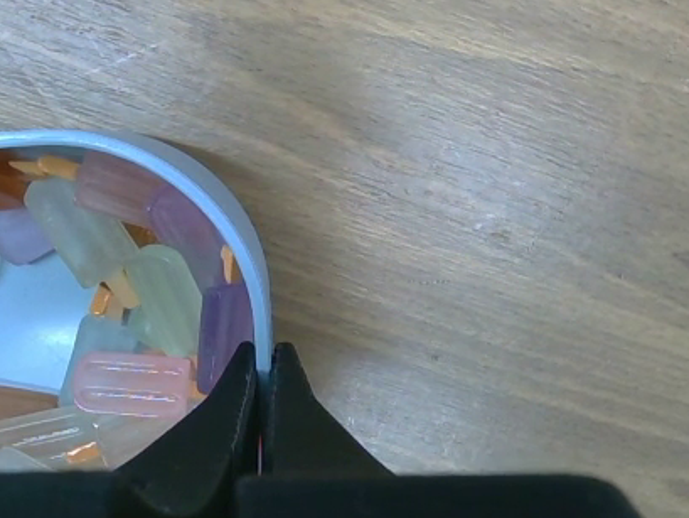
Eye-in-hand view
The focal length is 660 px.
Input: Estimate the camera's range to the spot at [652, 242].
A. 81 millimeters B. 171 millimeters
Output: B
Input: Estimate the camera's range to the spot at [100, 242].
A. 153 millimeters B. 82 millimeters
Output: A
Input: Estimate the camera's range to the spot at [475, 4].
A. 50 millimeters B. 156 millimeters C. 89 millimeters
Output: B
Input: Estimate the camera's range to the spot at [176, 228].
A. 297 millimeters B. 153 millimeters C. 78 millimeters
Output: B
Input: Estimate the camera's range to the spot at [122, 312].
A. 69 millimeters B. 239 millimeters C. 105 millimeters D. 158 millimeters
Output: D
